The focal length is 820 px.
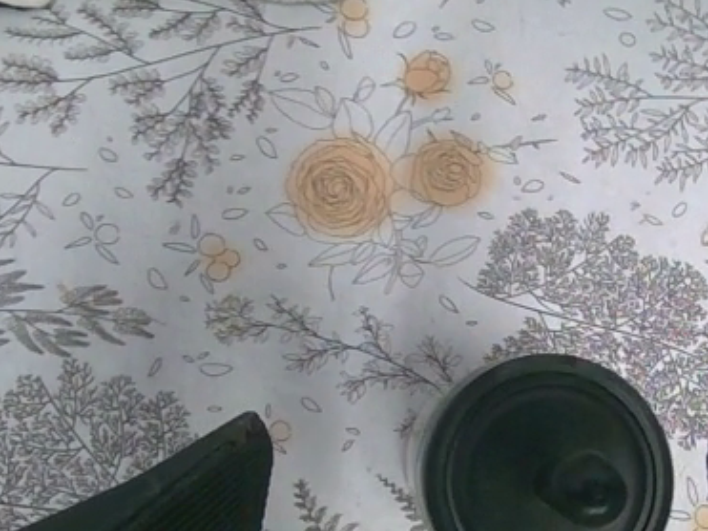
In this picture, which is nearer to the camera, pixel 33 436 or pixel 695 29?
pixel 33 436

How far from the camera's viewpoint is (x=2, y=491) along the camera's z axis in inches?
11.82

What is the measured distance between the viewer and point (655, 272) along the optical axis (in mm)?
307

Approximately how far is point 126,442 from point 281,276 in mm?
79

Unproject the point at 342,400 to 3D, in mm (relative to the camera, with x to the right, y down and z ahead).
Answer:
(-3, 49, 302)

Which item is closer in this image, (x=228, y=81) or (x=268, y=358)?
(x=268, y=358)

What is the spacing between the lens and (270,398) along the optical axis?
11.93 inches

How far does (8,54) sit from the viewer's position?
33.0cm

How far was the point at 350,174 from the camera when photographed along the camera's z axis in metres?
0.318

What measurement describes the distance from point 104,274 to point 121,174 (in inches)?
1.45

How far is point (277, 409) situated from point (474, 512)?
0.128 m

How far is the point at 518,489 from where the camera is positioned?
7.31 inches

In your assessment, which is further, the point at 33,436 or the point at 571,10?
the point at 571,10

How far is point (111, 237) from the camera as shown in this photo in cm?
31.6

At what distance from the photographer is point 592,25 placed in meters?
0.327

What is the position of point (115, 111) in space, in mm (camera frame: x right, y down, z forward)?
(-85, -55, 325)

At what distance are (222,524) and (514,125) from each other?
0.231 m
